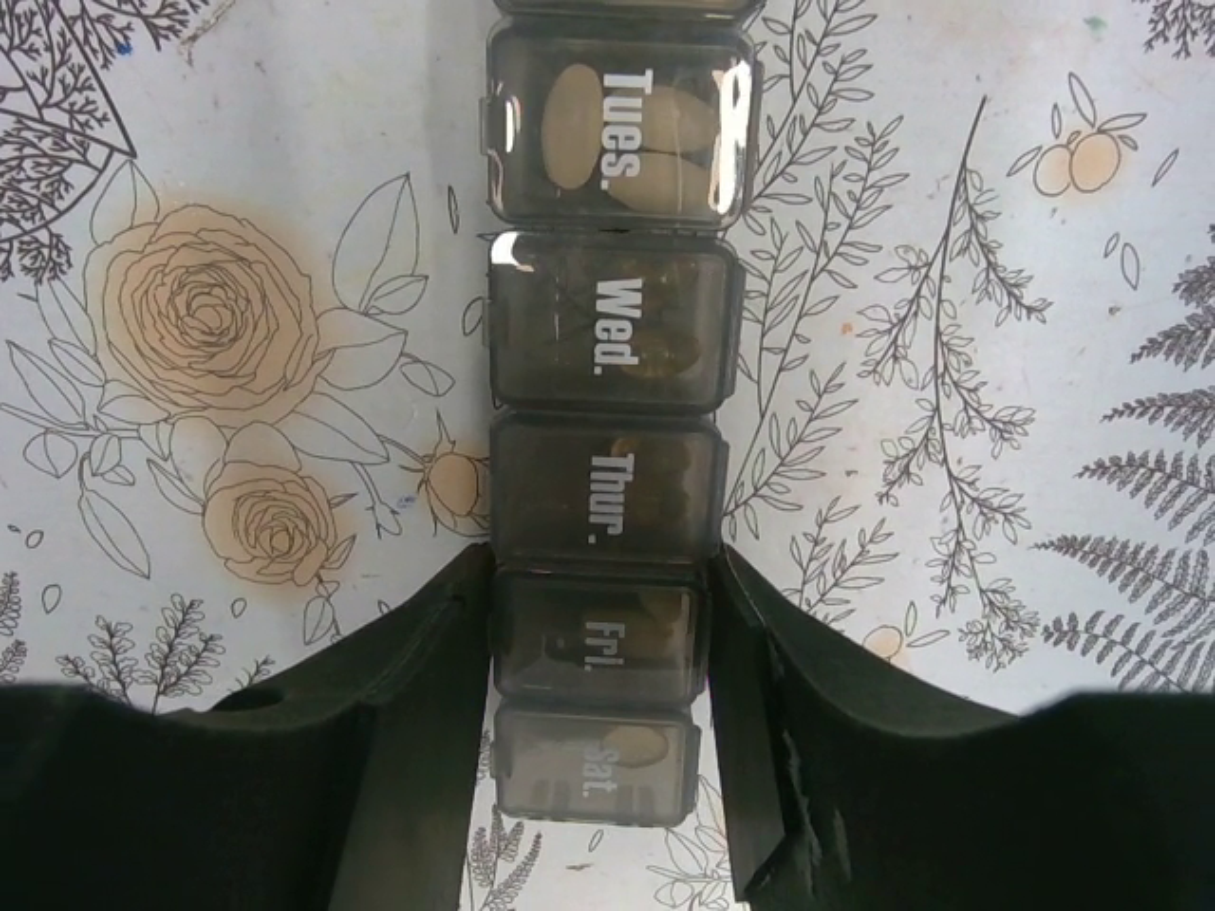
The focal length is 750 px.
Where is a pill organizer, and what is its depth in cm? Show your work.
Pixel: (604, 321)
Edges: (491, 320), (739, 325)
Size in pixels = √((739 − 491)² + (325 − 320)²) = 248 px
True size ≈ 3.9 cm
Distance = focal length × true size / size in pixels = 750 × 3.9 / 248 = 11.8 cm
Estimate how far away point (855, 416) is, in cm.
14.9
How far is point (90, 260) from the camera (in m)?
0.13
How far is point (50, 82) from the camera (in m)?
0.12
